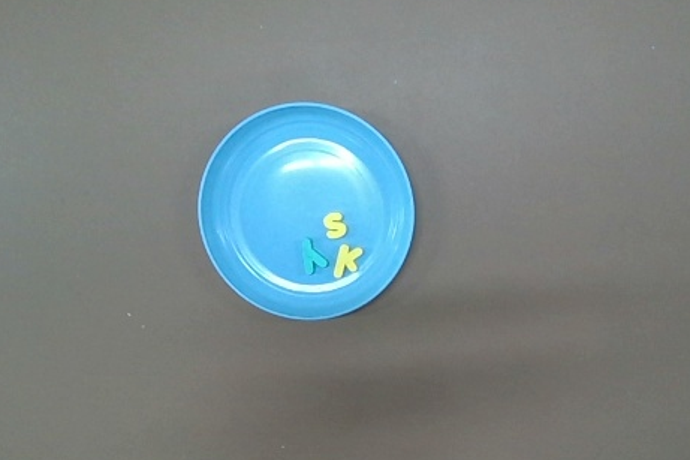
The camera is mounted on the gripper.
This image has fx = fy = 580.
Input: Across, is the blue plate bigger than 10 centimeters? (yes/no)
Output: yes
